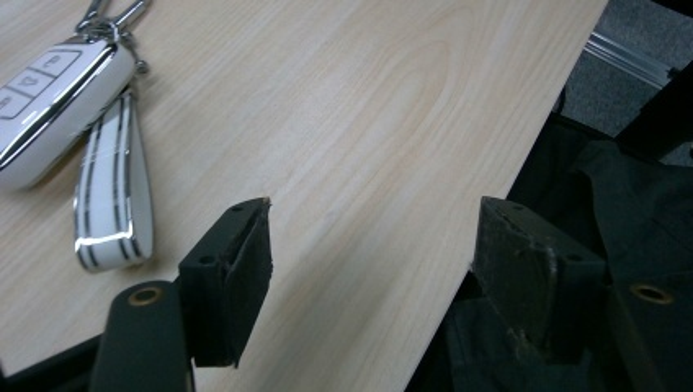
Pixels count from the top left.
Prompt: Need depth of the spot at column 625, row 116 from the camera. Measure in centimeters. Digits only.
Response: 109.1

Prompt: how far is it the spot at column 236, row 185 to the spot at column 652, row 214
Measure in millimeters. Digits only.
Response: 262

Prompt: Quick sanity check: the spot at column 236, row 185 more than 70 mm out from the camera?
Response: Yes.

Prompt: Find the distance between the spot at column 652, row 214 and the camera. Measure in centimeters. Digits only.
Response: 23.2

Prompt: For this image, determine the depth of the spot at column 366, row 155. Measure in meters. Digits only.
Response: 0.156

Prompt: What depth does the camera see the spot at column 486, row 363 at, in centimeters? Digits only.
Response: 19.0

